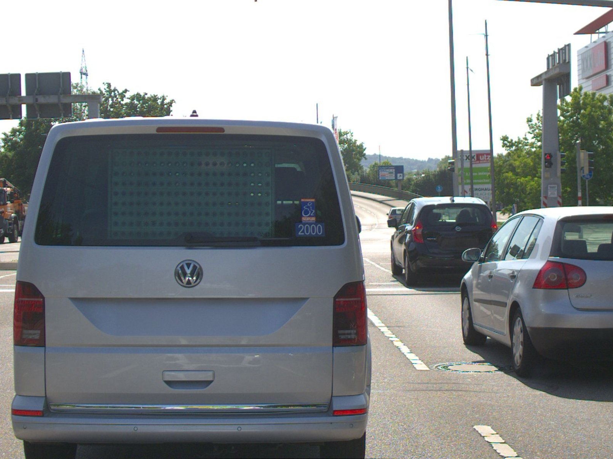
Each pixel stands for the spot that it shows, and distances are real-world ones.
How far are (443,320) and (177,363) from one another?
10763mm

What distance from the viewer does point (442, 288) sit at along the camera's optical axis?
72.1 ft

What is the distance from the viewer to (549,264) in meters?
10.9

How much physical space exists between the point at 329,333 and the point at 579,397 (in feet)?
14.6

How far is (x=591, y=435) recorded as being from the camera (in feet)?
28.1

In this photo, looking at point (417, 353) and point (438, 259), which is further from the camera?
point (438, 259)

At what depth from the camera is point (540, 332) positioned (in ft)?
36.0

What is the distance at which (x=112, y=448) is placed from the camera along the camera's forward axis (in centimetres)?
614

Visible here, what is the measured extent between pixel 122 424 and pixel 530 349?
224 inches

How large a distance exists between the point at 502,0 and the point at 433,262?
6.80m

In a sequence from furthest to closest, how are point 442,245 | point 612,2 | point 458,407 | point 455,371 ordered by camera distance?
point 612,2 → point 442,245 → point 455,371 → point 458,407

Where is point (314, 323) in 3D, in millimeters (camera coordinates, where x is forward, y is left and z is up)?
(6255, -40, -443)

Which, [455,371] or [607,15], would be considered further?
[607,15]

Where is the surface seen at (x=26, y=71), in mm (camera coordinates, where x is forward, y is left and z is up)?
(52224, 11198, 6280)

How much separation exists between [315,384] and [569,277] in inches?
186

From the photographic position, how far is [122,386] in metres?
6.21

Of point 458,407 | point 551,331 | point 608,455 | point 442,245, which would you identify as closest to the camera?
point 608,455

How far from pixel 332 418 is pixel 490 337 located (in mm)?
7393

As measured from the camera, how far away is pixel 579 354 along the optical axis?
1047 centimetres

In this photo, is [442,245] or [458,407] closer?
[458,407]

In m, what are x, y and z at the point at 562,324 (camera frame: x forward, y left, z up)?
(10.47, -2.03, -0.75)

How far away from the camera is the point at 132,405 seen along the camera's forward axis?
623 centimetres

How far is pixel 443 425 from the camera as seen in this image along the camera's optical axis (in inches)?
350
